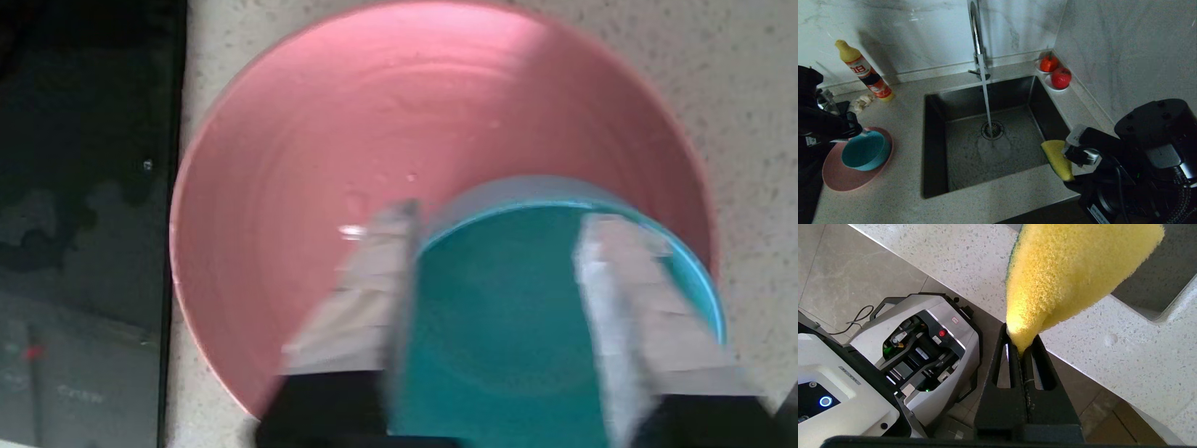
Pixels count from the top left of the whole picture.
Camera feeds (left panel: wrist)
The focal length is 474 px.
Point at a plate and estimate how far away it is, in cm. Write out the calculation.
Pixel: (351, 119)
Opposite edges: (173, 255), (656, 104)
Apparent size = sqrt((656 - 173)^2 + (255 - 104)^2) = 506 px
True size: about 17.8 cm
Distance from the camera = focal length * true size / apparent size = 474 * 17.8 / 506 = 16.7 cm
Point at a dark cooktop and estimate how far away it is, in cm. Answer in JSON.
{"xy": [75, 228], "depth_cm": 19.7}
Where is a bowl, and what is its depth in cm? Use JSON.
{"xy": [496, 321], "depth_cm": 19.9}
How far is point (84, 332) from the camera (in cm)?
21.6
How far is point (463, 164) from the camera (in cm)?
17.9
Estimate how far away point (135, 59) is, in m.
0.171
